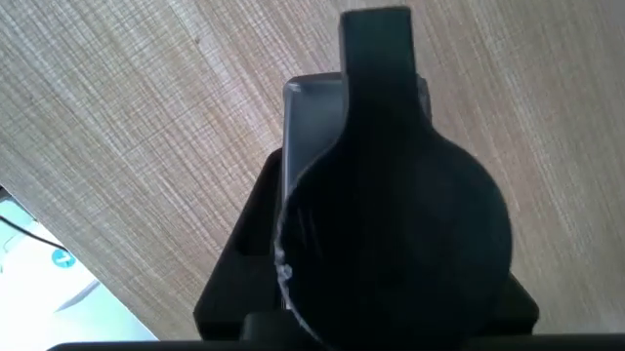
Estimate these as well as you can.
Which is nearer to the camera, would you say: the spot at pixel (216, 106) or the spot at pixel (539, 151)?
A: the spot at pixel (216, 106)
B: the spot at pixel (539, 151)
A

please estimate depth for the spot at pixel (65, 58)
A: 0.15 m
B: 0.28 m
A

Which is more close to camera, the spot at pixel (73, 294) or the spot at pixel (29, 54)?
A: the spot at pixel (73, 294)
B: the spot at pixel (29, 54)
B

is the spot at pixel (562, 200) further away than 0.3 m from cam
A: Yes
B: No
B

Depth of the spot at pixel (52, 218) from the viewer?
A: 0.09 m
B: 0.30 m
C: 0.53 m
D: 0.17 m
D

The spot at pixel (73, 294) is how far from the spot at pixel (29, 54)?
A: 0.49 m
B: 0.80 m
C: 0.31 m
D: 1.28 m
B

